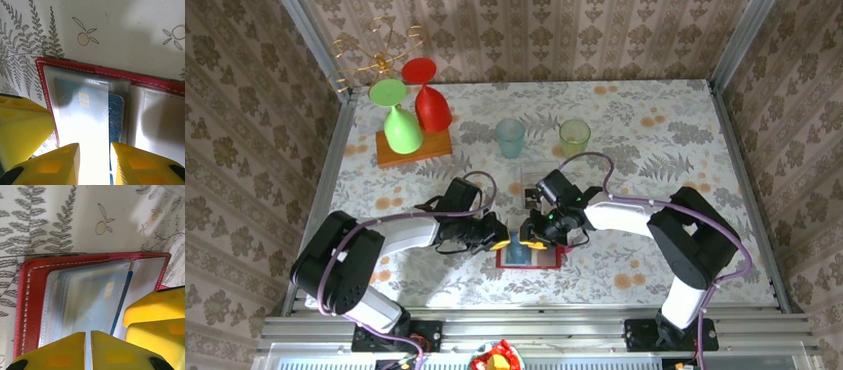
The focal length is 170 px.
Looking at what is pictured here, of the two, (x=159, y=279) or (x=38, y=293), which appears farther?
(x=159, y=279)

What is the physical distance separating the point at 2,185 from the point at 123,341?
7.6 cm

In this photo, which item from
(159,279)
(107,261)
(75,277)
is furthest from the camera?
(159,279)

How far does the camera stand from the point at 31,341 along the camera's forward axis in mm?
88

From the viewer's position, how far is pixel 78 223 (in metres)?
0.086

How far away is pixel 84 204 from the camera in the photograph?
84 mm

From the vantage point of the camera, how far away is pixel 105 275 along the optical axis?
10.4cm

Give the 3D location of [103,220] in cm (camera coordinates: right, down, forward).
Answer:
(0.6, -3.2, 9.8)

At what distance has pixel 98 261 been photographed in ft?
0.337

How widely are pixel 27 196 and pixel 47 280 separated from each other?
0.035 meters

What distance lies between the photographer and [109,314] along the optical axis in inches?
5.03

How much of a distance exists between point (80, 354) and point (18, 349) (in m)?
0.037

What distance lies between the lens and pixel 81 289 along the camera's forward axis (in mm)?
92

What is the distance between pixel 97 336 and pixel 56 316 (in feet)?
0.076

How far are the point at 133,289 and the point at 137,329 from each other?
0.045 m

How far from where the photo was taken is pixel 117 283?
0.118 m

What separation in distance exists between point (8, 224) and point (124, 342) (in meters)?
0.067

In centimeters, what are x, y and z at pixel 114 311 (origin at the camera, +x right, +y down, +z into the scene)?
(1.6, 2.6, 13.2)

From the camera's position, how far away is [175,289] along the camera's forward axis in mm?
143

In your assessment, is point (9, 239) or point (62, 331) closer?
point (9, 239)

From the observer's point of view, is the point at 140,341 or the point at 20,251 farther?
the point at 140,341

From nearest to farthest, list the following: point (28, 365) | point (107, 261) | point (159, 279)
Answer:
1. point (28, 365)
2. point (107, 261)
3. point (159, 279)

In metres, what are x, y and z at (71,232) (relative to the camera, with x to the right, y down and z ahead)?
(-0.010, -0.022, 0.085)
